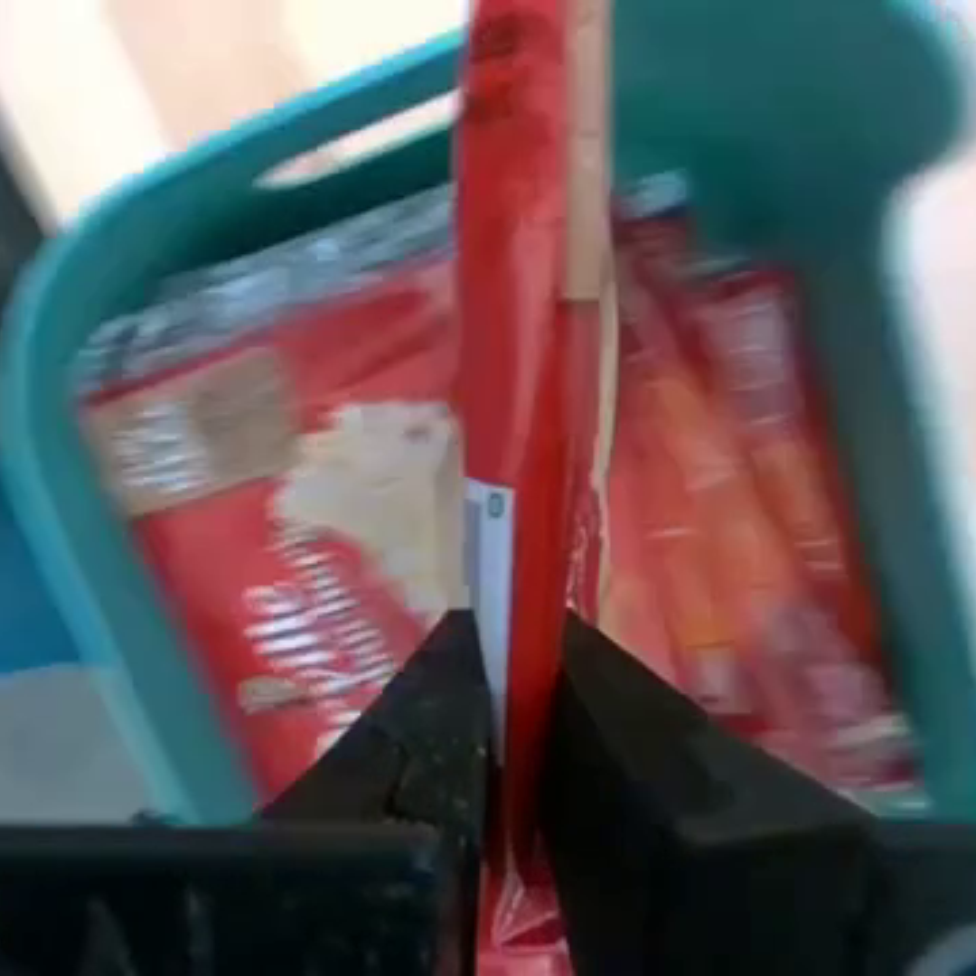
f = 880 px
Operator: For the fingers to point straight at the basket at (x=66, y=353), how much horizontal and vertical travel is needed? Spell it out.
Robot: Eighty-four millimetres to the left / seventeen millimetres up
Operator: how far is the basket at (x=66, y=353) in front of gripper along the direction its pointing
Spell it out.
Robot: Ninety-one millimetres
